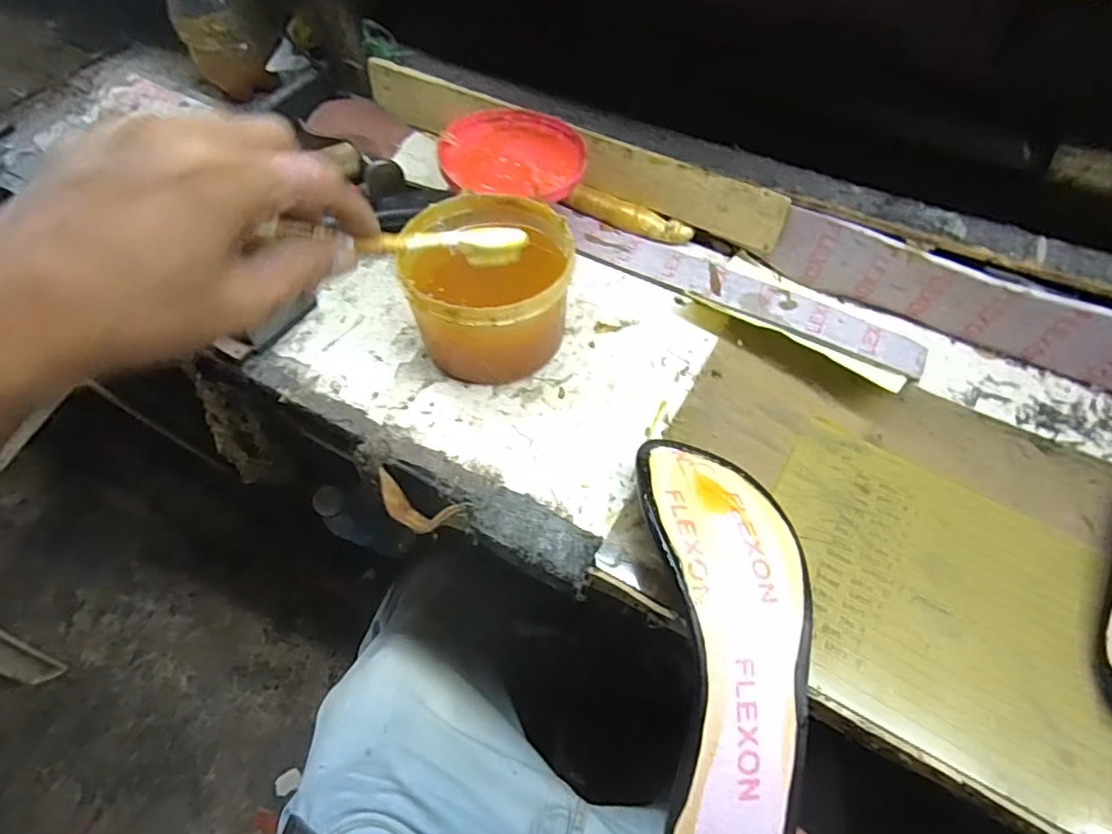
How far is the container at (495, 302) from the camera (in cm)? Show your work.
Endpoints: (484, 195), (484, 384)
Actual size ≈ 14.0 cm
Size in pixels = 384 - 195 = 189 px
Focal length ≈ 580 px
Depth = focal length * actual size / size in pixels = 580 * 14.0 / 189 = 43.0 cm
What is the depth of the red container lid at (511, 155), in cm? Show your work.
Endpoints: (437, 145), (586, 165)
Actual size ≈ 12.2 cm
Size in pixels = sqrt((586 - 437)^2 + (165 - 145)^2) = 150 px
Depth = focal length * actual size / size in pixels = 580 * 12.2 / 150 = 47.2 cm
